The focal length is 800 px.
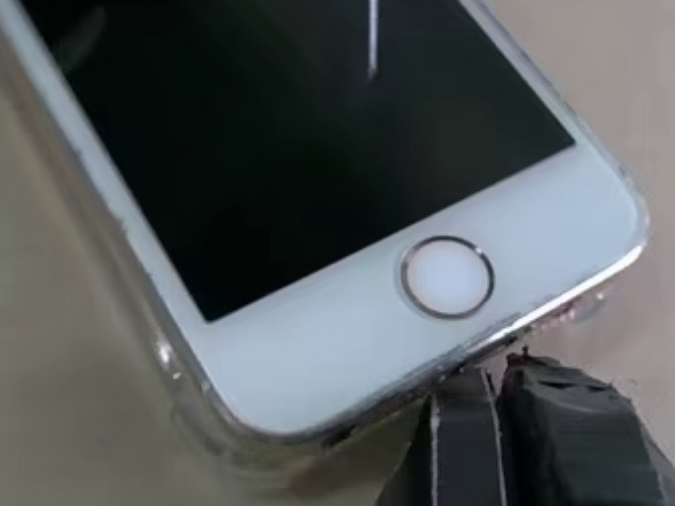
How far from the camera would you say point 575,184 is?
10.3 centimetres

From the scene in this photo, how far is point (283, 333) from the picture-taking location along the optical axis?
8.9 cm

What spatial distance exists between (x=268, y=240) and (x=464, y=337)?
0.03m

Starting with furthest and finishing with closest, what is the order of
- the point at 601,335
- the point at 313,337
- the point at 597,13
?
the point at 597,13 → the point at 601,335 → the point at 313,337

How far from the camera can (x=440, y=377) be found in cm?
8.8

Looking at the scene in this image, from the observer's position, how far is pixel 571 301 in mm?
98

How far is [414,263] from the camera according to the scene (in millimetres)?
93

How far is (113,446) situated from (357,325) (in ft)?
0.11

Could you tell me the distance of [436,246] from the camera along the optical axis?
0.09 metres

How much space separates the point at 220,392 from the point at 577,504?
4.1 cm

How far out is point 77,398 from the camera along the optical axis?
100 millimetres

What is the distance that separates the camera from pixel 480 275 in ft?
0.31

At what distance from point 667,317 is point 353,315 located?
5.1cm

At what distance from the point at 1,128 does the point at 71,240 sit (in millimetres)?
20

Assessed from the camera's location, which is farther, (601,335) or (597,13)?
(597,13)

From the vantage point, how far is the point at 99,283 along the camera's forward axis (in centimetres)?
10.6

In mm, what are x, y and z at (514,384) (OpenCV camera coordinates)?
(18, 13, 79)

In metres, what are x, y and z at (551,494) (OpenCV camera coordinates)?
(0.018, 0.020, 0.063)

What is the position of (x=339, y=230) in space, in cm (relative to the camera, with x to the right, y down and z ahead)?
(0.0, -0.3, 9.4)

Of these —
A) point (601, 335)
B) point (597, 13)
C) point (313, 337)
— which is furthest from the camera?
point (597, 13)

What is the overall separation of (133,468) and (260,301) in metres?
0.03

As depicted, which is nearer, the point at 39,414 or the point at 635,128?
the point at 39,414
